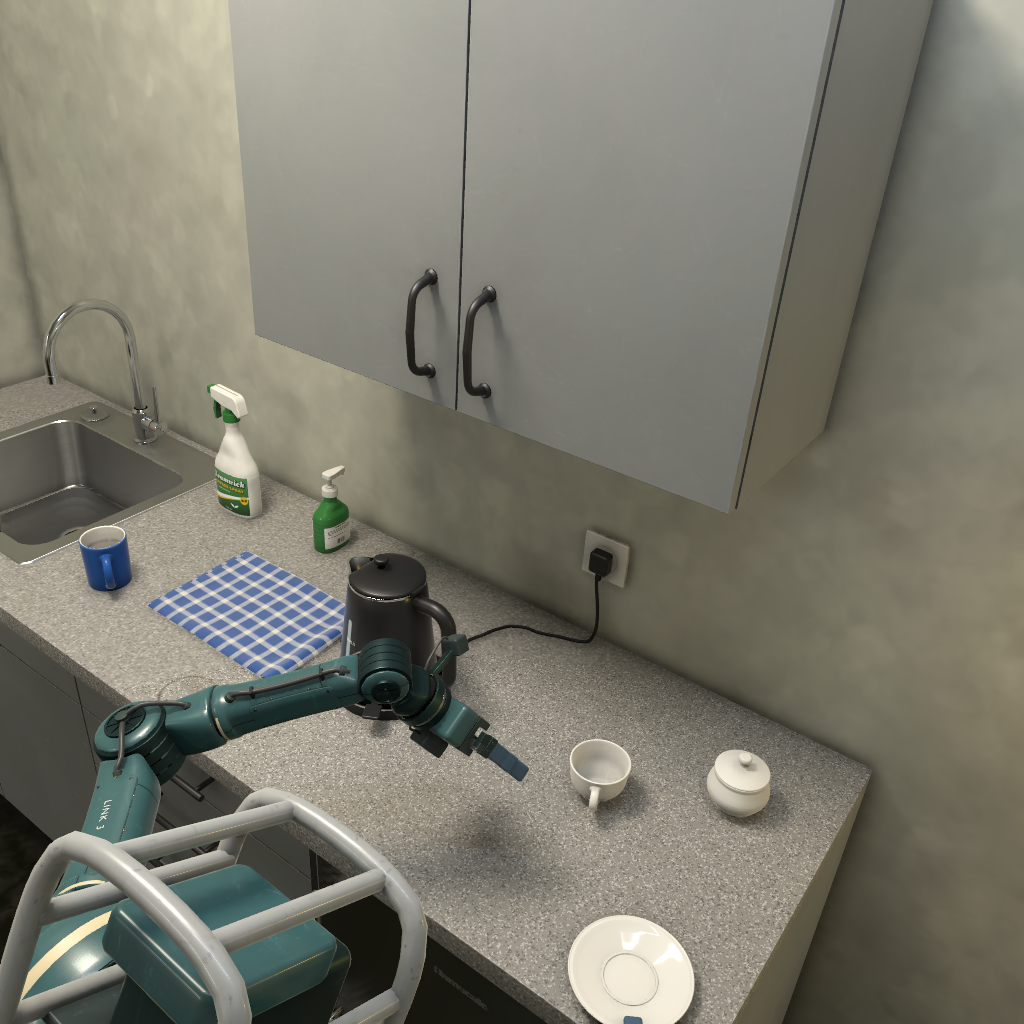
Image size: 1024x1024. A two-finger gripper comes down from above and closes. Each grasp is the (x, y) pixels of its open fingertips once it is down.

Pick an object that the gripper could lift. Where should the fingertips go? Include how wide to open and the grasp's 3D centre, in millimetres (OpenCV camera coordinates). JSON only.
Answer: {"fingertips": [[709, 764], [773, 784]], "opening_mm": 90, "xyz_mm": [324, 372, 1347]}

